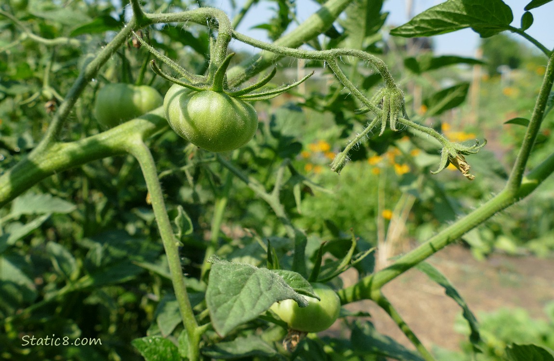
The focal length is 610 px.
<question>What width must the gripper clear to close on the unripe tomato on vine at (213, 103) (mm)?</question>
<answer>39 mm</answer>
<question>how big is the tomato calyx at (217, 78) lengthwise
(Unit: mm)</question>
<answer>55 mm</answer>
